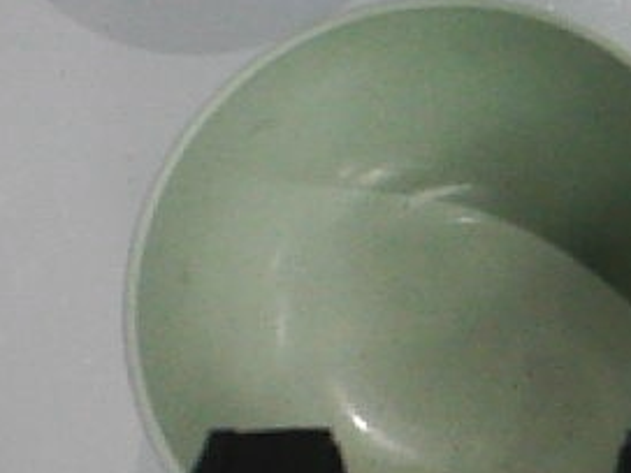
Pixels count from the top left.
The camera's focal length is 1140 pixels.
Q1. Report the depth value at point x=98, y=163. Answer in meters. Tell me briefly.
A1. Roughly 0.34 metres from the viewpoint.

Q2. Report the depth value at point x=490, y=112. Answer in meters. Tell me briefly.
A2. Roughly 0.27 metres from the viewpoint.

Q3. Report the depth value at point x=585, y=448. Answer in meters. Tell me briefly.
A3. Roughly 0.27 metres from the viewpoint.

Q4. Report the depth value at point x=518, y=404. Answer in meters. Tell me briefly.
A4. Roughly 0.28 metres from the viewpoint.

